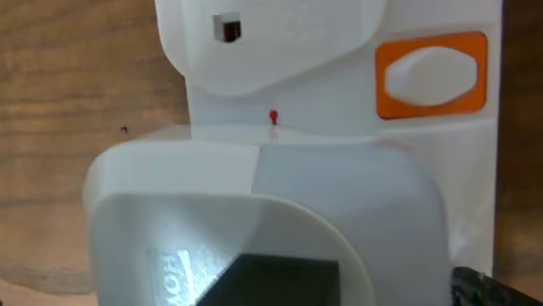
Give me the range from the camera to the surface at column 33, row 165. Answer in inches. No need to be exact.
It's 6in away.
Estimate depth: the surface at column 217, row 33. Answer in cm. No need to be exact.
That's 10cm.
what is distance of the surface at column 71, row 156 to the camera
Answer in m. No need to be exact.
I'd say 0.15m.
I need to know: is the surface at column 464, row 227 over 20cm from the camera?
Nope.
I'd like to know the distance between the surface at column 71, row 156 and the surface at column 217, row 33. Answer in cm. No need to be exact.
It's about 8cm.
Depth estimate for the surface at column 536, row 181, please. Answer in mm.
116mm, roughly.
